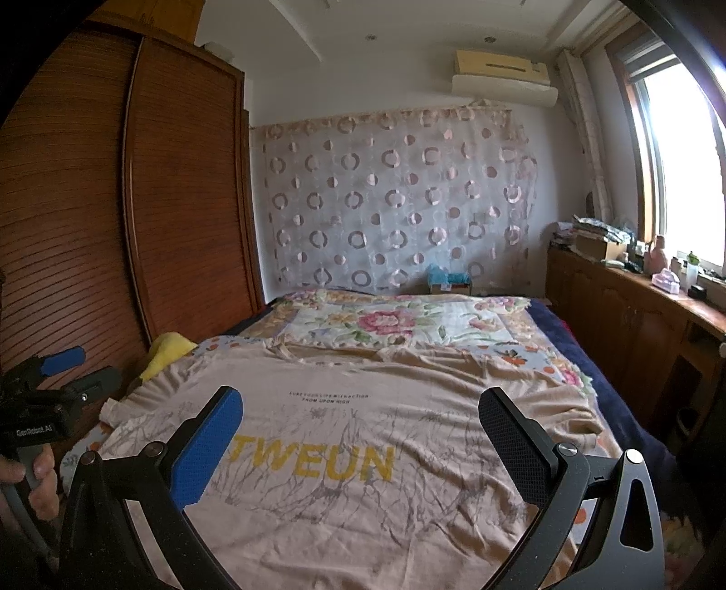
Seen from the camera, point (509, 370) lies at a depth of 0.377 metres.
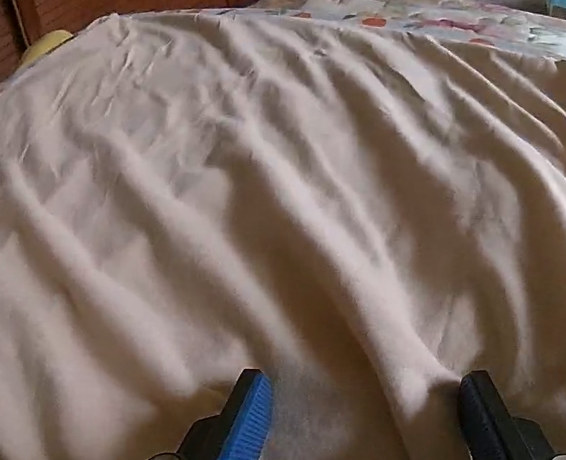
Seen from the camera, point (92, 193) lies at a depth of 0.201 metres.
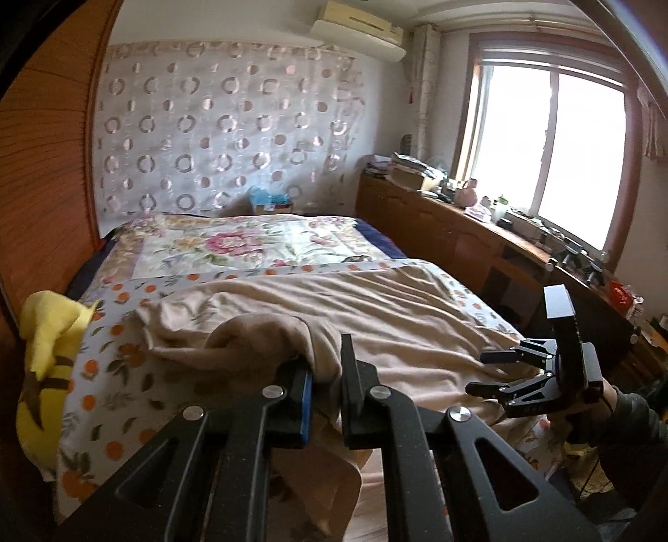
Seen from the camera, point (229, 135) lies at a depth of 1.609 metres.
